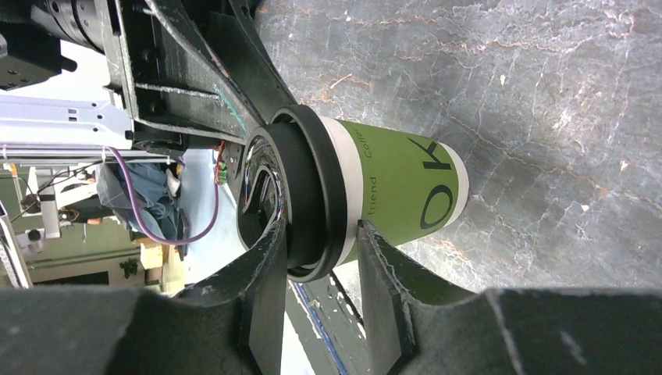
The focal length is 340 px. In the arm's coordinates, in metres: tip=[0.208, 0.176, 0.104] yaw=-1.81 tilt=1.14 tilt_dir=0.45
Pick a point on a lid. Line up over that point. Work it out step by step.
Lid: at (300, 196)
Where the gripper would land: (434, 209)
Gap right in the image ≈ 0.003 m
Gap up in the image ≈ 0.015 m
Image right, in the arm's axes = (cos(yaw), sin(yaw)) = (cos(-1.81), sin(-1.81)) = (-0.237, -0.972)
Image up, in the arm's axes = (-sin(yaw), cos(yaw)) = (0.972, -0.237)
Move = gap right × image right + gap up × image up = 0.003 × (-0.237, -0.972) + 0.015 × (0.972, -0.237) = (0.014, -0.006) m
Target = tip + move = (0.208, 0.176) + (0.014, -0.006) = (0.222, 0.170) m
Distance to move = √(0.014² + (-0.006)²) = 0.015 m
Lined up already (within 0.02 m)? 0.015 < 0.02, so yes
